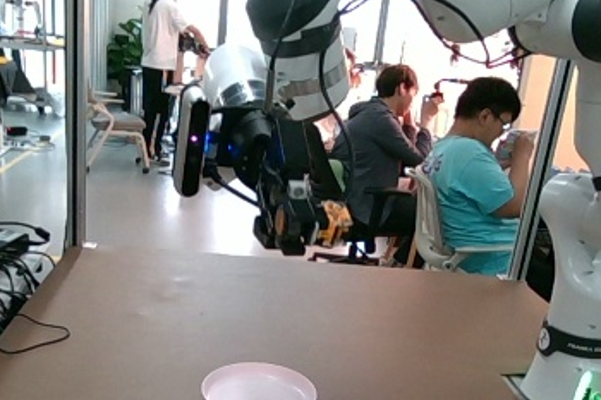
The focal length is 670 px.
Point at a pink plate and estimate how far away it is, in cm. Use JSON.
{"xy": [256, 395], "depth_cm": 108.3}
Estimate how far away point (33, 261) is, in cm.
154.2
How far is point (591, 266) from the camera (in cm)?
108.3
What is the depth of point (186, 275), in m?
1.603
